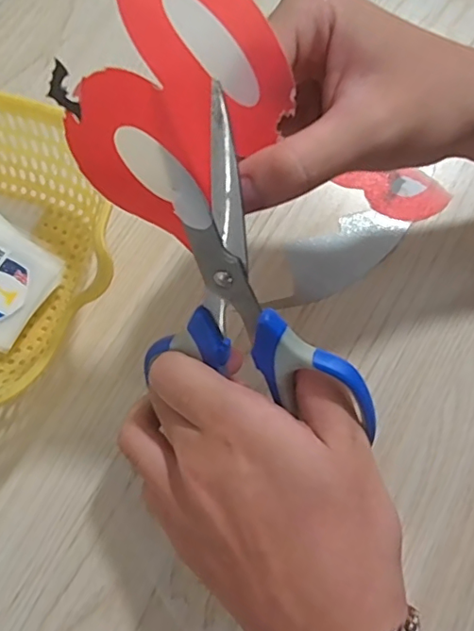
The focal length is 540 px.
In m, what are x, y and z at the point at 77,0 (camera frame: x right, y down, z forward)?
(-0.120, -0.238, 0.389)

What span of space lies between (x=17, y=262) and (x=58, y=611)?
196mm

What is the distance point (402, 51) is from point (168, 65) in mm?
93

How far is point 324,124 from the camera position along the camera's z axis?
0.195 metres

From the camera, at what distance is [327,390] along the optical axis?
9.18 inches

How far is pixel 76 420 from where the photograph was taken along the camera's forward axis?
12.60 inches

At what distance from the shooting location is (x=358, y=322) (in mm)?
338

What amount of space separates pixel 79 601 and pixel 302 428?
6.81 inches

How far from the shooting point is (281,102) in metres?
0.204

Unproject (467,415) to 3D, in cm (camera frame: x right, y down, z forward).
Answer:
(13.4, 5.7, 32.7)

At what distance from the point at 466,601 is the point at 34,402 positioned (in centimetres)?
26.5

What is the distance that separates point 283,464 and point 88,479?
0.483 ft

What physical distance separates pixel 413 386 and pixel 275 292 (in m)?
0.098

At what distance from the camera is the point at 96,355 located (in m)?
0.328

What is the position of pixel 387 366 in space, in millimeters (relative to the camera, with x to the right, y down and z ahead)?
(89, 29, 332)

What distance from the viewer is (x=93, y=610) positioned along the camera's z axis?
11.79 inches

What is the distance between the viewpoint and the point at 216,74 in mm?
188

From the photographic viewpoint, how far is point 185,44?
18.1 centimetres
